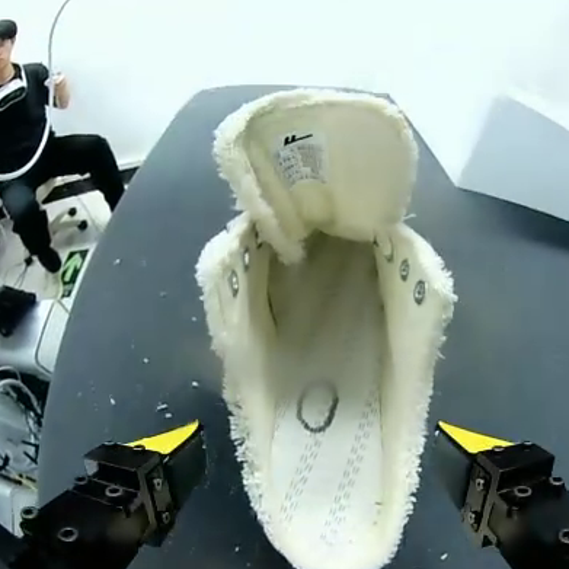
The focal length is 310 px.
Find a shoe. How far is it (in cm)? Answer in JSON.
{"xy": [328, 297], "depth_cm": 21.1}
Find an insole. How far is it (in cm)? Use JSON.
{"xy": [325, 467], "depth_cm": 15.2}
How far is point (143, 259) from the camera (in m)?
0.222
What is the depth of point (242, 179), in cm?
10.8
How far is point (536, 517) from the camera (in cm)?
4.7
